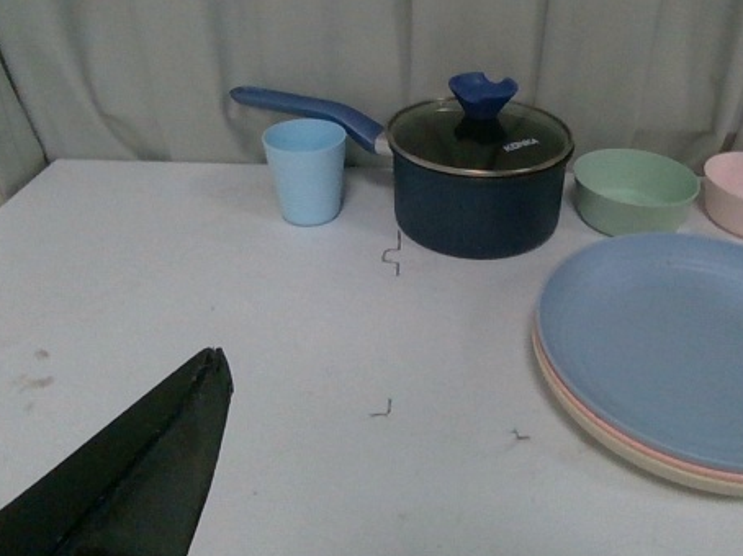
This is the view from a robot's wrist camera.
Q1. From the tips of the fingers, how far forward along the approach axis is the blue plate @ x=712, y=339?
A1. 0.29 m forward.

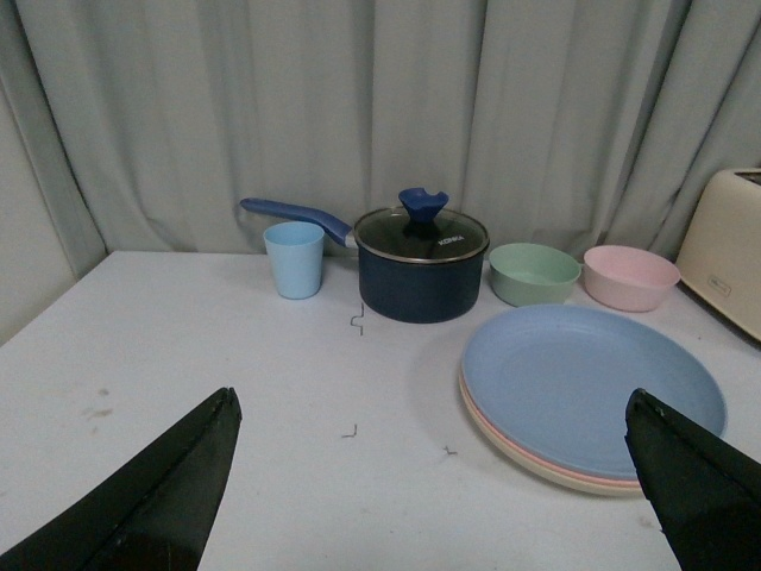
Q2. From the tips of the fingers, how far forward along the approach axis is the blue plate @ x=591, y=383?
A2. 0.29 m forward.

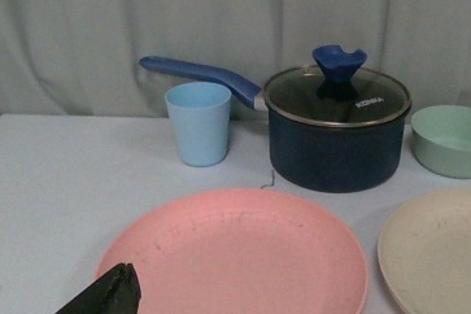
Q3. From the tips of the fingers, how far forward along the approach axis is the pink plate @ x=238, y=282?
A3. 0.26 m forward.

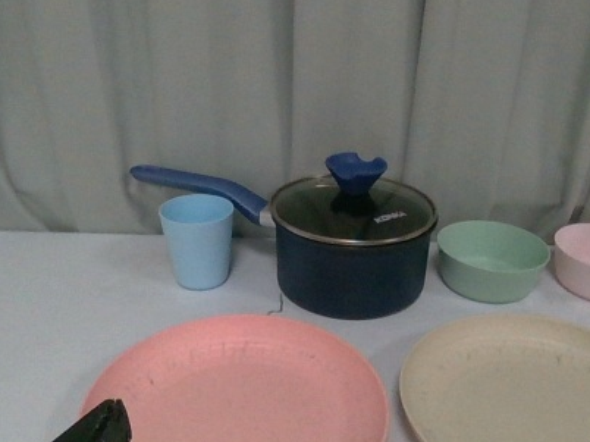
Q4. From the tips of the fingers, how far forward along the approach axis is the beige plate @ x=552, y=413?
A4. 0.27 m forward.

